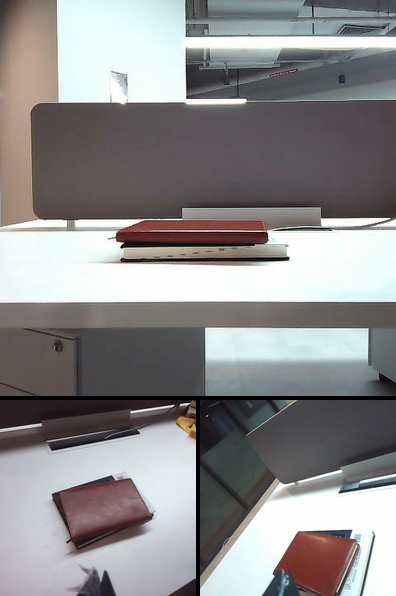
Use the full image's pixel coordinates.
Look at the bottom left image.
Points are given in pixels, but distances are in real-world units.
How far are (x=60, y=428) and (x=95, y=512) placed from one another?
40.9 centimetres

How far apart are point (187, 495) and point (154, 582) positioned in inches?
12.66

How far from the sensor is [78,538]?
50.2 cm

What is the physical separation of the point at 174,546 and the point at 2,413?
2.209 ft

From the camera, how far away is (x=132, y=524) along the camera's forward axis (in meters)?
0.543

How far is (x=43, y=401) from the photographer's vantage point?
2.352 feet

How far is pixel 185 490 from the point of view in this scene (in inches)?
26.94

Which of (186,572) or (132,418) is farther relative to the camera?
(132,418)

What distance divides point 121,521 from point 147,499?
0.522 feet

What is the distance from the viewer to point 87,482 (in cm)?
66.4

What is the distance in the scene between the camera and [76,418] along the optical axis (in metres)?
0.783

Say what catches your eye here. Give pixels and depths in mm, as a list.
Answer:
- red book (104, 506): 555 mm
- black book (59, 500): 582 mm

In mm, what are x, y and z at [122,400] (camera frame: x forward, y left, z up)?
(840, -100, 402)

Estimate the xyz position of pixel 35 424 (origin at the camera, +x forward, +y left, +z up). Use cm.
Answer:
(80.2, 23.0, 27.7)

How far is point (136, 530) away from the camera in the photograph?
57.2cm

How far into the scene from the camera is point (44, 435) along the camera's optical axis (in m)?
0.777

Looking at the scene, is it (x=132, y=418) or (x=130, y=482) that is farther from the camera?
(x=132, y=418)

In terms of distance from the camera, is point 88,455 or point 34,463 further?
point 88,455
